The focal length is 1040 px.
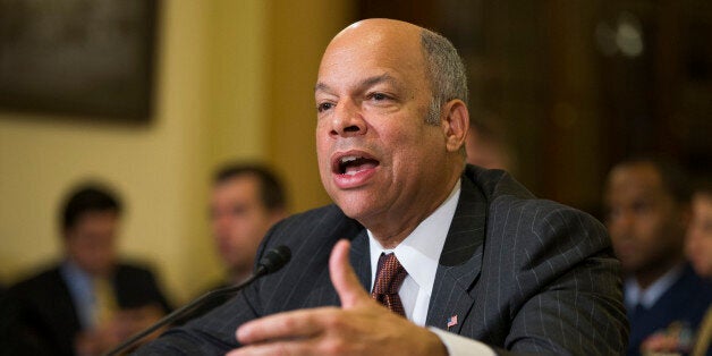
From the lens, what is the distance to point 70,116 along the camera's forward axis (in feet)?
15.9

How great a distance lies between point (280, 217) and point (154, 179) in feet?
3.13

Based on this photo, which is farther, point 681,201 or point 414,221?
point 681,201

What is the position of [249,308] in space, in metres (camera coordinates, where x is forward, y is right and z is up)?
(2.21, -0.23, -0.28)

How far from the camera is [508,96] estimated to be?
6.12m

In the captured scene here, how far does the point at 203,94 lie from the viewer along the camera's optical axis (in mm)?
5230

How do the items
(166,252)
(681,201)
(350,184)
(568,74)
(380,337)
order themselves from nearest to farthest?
(380,337) < (350,184) < (681,201) < (166,252) < (568,74)

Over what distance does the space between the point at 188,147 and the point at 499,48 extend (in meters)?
1.98

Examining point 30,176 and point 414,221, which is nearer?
point 414,221

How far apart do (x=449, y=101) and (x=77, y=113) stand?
10.4 ft

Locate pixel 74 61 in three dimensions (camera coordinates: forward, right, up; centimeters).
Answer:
(484, -131, 54)

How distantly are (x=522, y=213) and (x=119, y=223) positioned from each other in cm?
308

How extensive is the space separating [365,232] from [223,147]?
316 cm

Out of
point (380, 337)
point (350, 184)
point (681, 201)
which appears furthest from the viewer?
point (681, 201)

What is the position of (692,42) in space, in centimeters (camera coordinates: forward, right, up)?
(652, 211, 85)

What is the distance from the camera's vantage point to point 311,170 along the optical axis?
5445 mm

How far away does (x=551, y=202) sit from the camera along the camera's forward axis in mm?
1900

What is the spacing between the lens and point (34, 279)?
13.9ft

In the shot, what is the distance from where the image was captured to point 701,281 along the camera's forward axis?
3.85 meters

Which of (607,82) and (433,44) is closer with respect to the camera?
(433,44)

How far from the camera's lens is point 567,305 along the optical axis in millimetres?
1700

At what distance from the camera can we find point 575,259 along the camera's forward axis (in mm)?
1776

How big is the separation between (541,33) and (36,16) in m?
2.93
